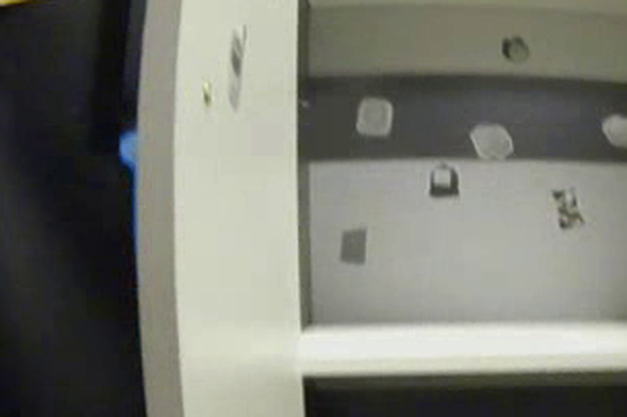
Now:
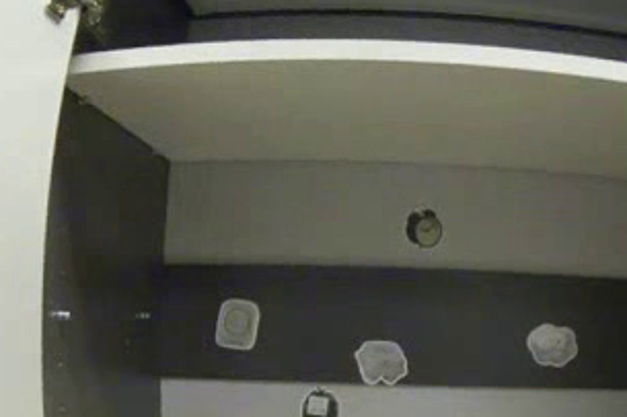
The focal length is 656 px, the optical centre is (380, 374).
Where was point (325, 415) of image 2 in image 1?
[449, 185]
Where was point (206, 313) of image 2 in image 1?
[348, 109]
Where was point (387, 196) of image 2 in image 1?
[485, 27]
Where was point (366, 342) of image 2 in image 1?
[479, 126]
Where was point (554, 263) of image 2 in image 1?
[617, 75]
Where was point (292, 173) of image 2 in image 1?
[410, 10]
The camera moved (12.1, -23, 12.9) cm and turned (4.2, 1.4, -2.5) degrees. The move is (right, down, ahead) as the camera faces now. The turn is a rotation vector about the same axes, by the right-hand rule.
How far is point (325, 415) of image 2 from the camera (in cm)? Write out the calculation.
In image 1: (449, 185)
Lens distortion: too large to triangulate
Estimated depth: about 61.1 cm
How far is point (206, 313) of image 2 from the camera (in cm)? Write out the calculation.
In image 1: (348, 109)
Lens distortion: too large to triangulate
Estimated depth: about 59.4 cm
